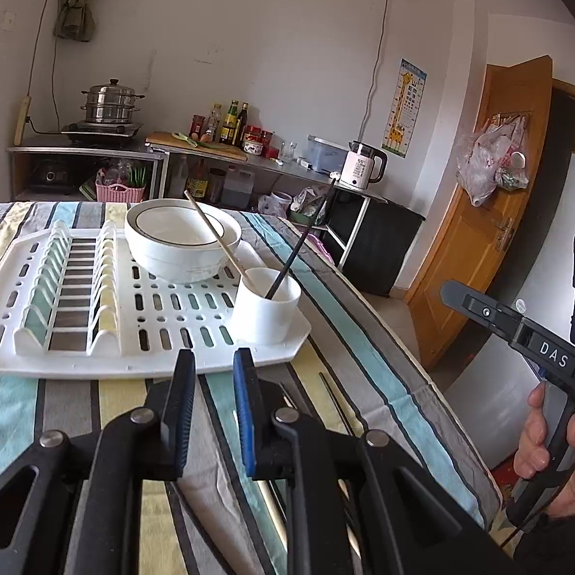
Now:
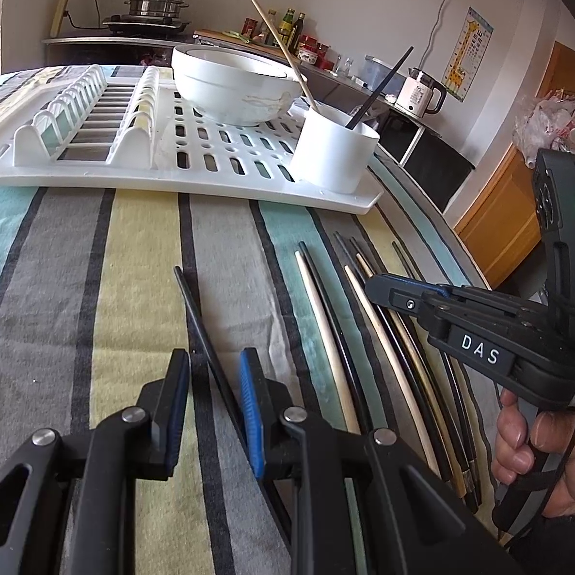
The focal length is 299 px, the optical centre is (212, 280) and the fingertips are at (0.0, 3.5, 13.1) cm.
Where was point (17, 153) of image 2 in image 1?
[16, 345]
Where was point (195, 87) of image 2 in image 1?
[147, 261]
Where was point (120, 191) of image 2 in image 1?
[102, 380]
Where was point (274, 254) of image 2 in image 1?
[217, 417]
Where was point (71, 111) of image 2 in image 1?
[48, 290]
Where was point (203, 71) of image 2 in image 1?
[152, 250]
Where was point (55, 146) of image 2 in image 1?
[44, 335]
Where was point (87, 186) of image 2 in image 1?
[77, 379]
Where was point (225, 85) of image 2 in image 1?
[171, 262]
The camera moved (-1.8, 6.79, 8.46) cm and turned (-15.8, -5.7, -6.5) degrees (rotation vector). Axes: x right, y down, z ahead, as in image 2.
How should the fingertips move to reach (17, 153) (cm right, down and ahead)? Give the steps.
In image 1: (16, 345)
Lens distortion: too large to triangulate
Estimated depth ≈ 16.8 cm
Right of the camera ≈ -14.1 cm
Down from the camera ≈ -9.2 cm
Offset = (right, down, depth) - fingertips = (-14.1, -9.2, 16.8) - (0.0, 3.5, 13.1) = (-14.1, -12.7, 3.7) cm
Is that point where the fingertips would close? no
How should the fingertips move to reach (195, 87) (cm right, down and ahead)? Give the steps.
In image 1: (147, 261)
Lens distortion: too large to triangulate
Estimated depth ≈ 25.3 cm
Right of the camera ≈ -1.6 cm
Down from the camera ≈ -19.3 cm
Offset = (right, down, depth) - fingertips = (-1.6, -19.3, 25.3) - (0.0, 3.5, 13.1) = (-1.6, -22.8, 12.2) cm
Is that point where the fingertips would close? no
